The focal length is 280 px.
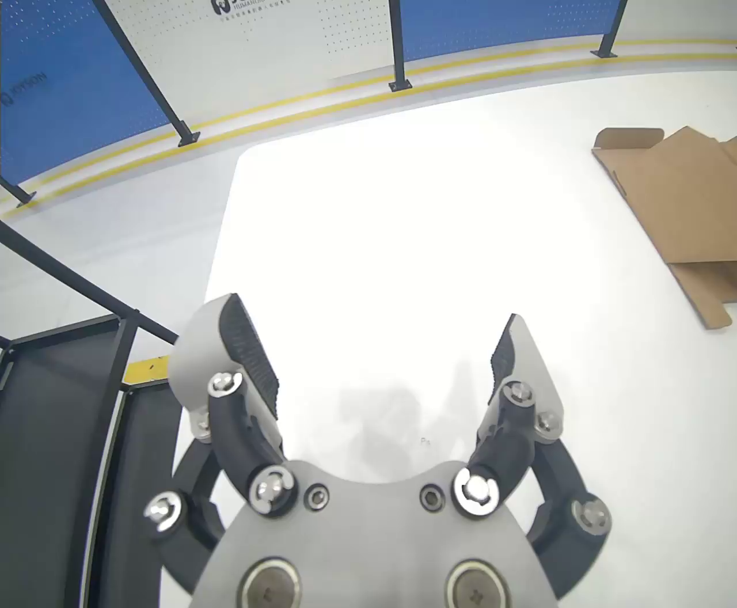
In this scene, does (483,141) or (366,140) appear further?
(366,140)

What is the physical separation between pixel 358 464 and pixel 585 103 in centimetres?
49.9

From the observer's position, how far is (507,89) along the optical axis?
5.278 feet

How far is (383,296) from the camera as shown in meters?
0.236

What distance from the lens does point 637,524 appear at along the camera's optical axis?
13.3 cm

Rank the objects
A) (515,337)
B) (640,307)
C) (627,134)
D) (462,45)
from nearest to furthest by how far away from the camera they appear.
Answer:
(515,337), (640,307), (627,134), (462,45)

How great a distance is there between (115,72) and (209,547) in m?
2.300

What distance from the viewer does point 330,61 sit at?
158.5 cm

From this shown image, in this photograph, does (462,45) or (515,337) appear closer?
(515,337)

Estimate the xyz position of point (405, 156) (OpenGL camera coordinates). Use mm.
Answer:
(37, 180, -333)

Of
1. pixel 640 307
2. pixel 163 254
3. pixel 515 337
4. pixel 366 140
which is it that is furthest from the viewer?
pixel 163 254

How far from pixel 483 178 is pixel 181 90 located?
206.9cm

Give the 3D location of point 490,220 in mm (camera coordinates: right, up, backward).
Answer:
(110, 80, -261)

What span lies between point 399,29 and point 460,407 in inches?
83.10

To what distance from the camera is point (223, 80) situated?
5.023ft

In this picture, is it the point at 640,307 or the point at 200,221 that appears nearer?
the point at 640,307

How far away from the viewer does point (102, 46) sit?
4.028 feet

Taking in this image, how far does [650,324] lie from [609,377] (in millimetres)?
58

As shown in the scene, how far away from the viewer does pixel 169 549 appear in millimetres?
59

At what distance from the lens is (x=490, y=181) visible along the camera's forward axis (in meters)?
0.289

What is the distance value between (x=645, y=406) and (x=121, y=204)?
7.521 ft

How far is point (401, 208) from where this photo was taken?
0.945 feet

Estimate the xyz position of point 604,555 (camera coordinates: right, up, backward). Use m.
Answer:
(0.122, -0.134, -0.129)
